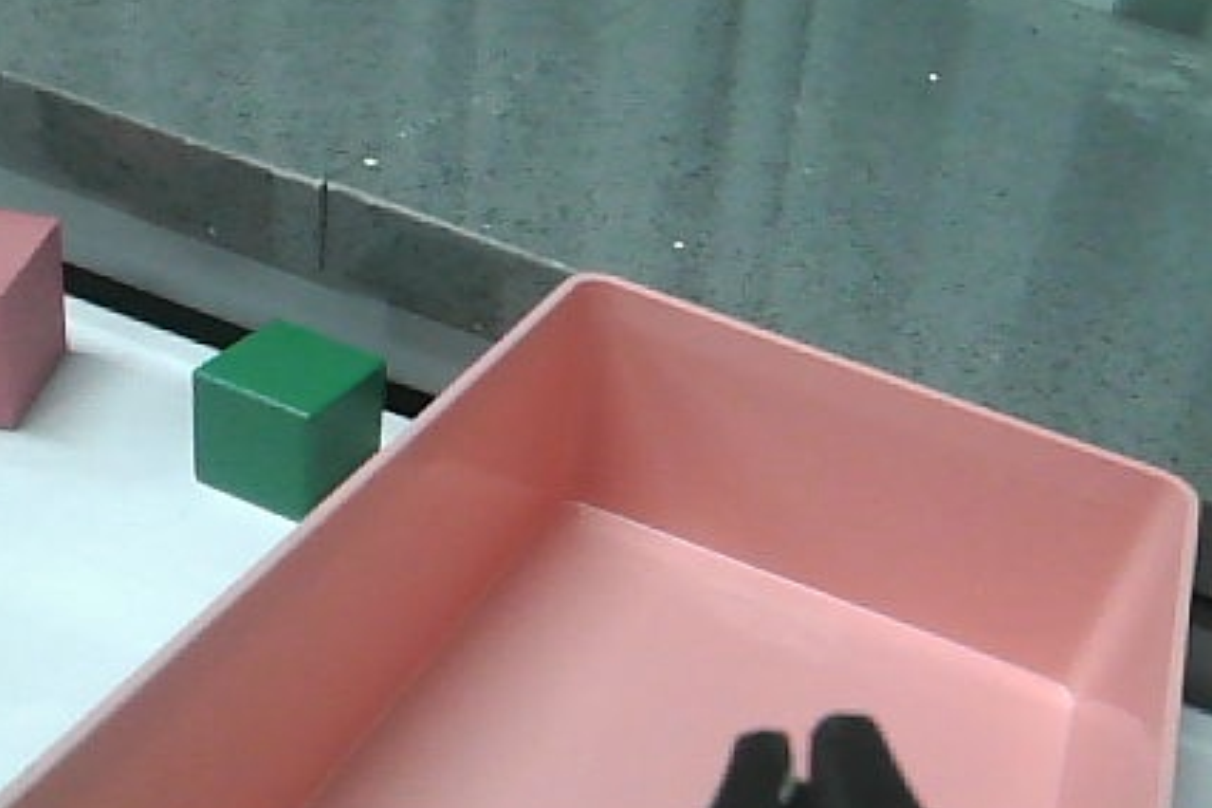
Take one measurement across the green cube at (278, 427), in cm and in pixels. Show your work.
Real size ≈ 6.6 cm
Endpoints: (251, 499), (314, 335)
Apparent size = √((314 − 251)² + (499 − 335)²) = 176 px
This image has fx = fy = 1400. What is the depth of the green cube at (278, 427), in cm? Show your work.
Depth = focal length × real size / apparent size = 1400 × 6.6 / 176 = 52.5 cm
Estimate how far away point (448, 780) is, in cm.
43.4
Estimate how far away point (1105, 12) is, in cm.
105.9
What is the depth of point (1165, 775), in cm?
37.9
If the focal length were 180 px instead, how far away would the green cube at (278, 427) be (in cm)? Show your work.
Depth = focal length × real size / apparent size = 180 × 6.6 / 176 = 6.8 cm
